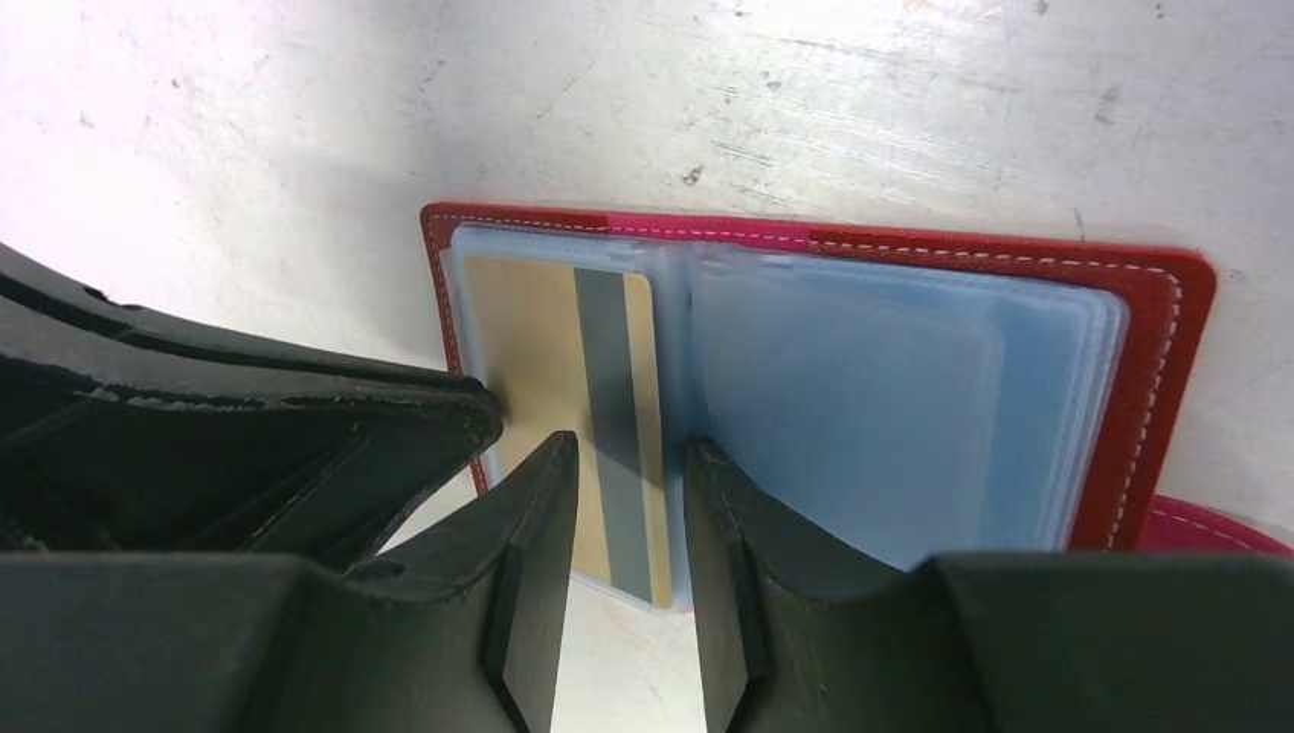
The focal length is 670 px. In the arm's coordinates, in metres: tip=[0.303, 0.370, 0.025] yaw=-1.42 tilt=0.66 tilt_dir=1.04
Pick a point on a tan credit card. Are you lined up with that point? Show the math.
Tan credit card: pixel (563, 339)
Spot straight below the gripper: (638, 437)
Offset right in the picture ~ -0.021 m
Offset up in the picture ~ 0.019 m
Picture right, in the arm's axes = (cos(yaw), sin(yaw)) = (cos(-1.42), sin(-1.42)) = (0.150, -0.989)
Picture up, in the arm's axes = (-sin(yaw), cos(yaw)) = (0.989, 0.150)
Move = offset right * picture right + offset up * picture up = -0.021 * (0.150, -0.989) + 0.019 * (0.989, 0.150) = (0.016, 0.024) m
Goal = tip + move = (0.303, 0.370) + (0.016, 0.024) = (0.319, 0.394) m
Distance to move = sqrt(0.016**2 + 0.024**2) = 0.029 m
Lined up (within 0.02 m)? 0.029 >= 0.02, so no
